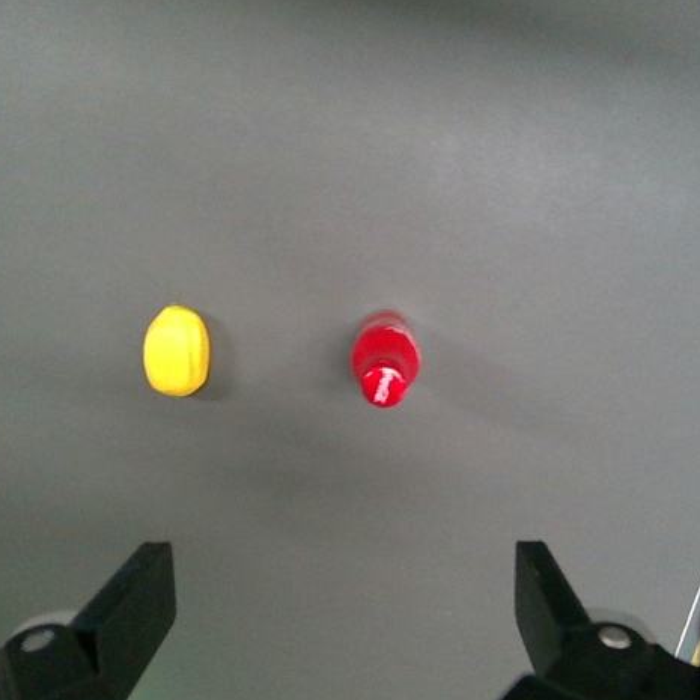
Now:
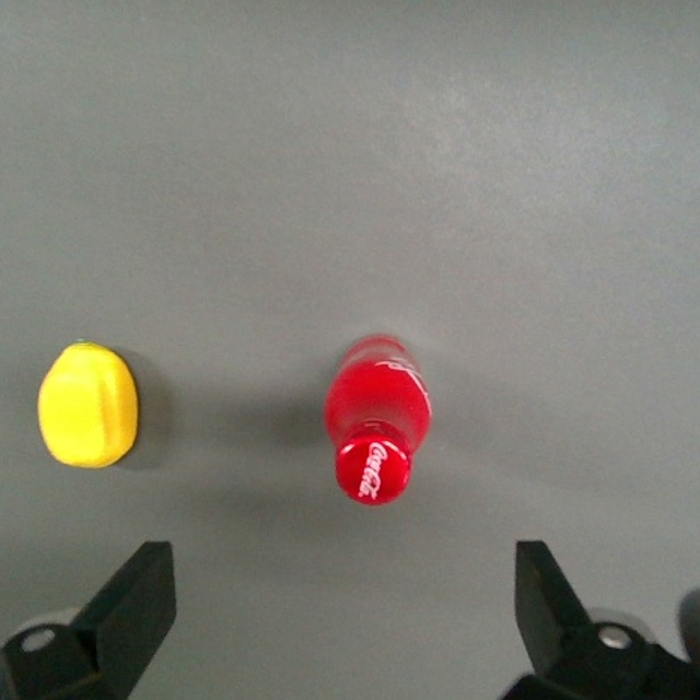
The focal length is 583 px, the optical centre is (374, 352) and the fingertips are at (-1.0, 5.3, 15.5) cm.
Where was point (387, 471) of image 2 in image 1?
[392, 388]
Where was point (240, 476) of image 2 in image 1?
[280, 407]
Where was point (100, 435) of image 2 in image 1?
[185, 372]
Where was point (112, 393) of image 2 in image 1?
[195, 343]
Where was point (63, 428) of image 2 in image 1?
[161, 365]
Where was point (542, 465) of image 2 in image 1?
[501, 411]
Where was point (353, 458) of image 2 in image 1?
[369, 380]
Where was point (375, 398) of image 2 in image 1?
[384, 348]
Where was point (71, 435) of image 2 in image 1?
[166, 371]
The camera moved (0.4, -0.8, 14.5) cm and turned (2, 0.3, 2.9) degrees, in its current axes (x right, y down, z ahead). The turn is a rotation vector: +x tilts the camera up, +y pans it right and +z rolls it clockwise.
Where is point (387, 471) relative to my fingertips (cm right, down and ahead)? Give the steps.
In image 1: (392, 388)
Lens distortion: small
Corrected for the turn = (392, 388) rotated by (-2, -0.3, -2.9) degrees = (391, 408)
Disparity in y = 408 − 471 = -63 px
Pixels from centre = 408 − 352 = 56 px
Depth = (focal length × move down − pixels from centre × move ahead) ÷ disparity = (583 × (-0.8) − 56 × 14.5) ÷ (-63) = (-466.4 − 812) ÷ (-63) = -1278.4 ÷ (-63) = 20.3 cm
Right of the camera = (x − centre x) × depth ÷ focal length = (387 − 374) × 20.3 ÷ 583 = 0.5 cm
Down from the camera = (y − centre y) × depth ÷ focal length = (471 − 352) × 20.3 ÷ 583 = 4.1 cm
From the fingertips = (right, down, depth) − fingertips = (0.5, 4.1, 20.3) − (-1.0, 5.3, 15.5) = (1.5, -1.2, 4.8) cm
Between the fingers? no
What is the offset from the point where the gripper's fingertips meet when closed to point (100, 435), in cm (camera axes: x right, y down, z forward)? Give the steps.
In image 1: (185, 372)
Lens distortion: small
Corrected for the turn = (185, 372) rotated by (-2, -0.3, -2.9) degrees = (183, 402)
Disparity in x = 183 − 100 = 83 px
Pixels from centre = 183 − 374 = -191 px
Depth = (focal length × move right − pixels from centre × move ahead) ÷ disparity = (583 × 0.4 − (-191) × 14.5) ÷ 83 = (233.2 − (-2769.5)) ÷ 83 = 3002.7 ÷ 83 = 36.2 cm
Right of the camera ≈ -17.2 cm
Down from the camera ≈ 5.2 cm
From the fingertips = (right, down, depth) − fingertips = (-17.2, 5.2, 36.2) − (-1.0, 5.3, 15.5) = (-16.2, -0.1, 20.7) cm
Between the fingers? no
